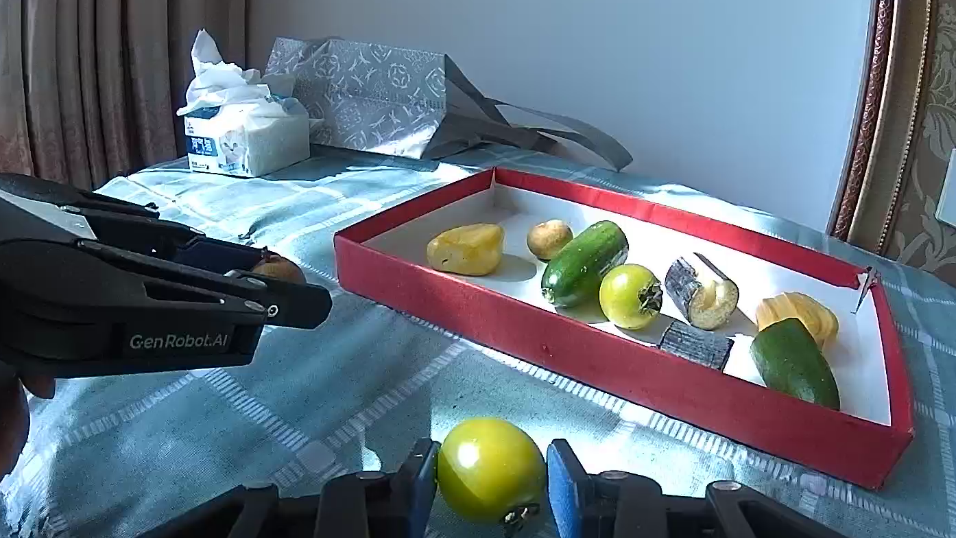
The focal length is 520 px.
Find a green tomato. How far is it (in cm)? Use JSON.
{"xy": [491, 470], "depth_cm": 13.3}
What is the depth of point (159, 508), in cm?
15.6
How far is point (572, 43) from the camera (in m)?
0.666
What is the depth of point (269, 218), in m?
0.384
